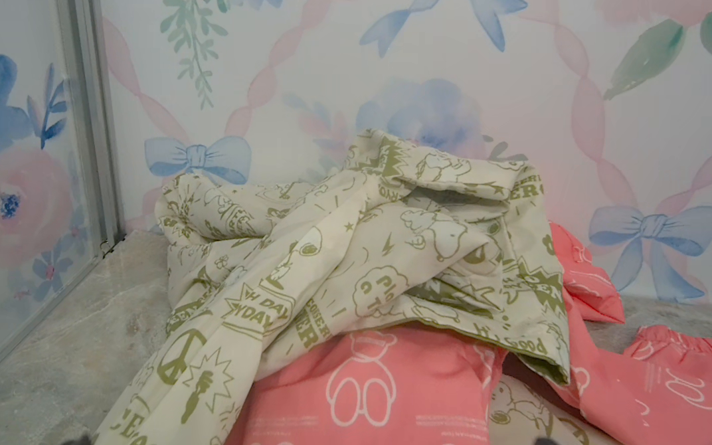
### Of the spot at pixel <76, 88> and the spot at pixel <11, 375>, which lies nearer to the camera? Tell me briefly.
Looks like the spot at pixel <11, 375>.

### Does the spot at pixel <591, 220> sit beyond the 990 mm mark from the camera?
no

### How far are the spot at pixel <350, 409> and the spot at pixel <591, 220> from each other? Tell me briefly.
Roughly 447 mm in a straight line.

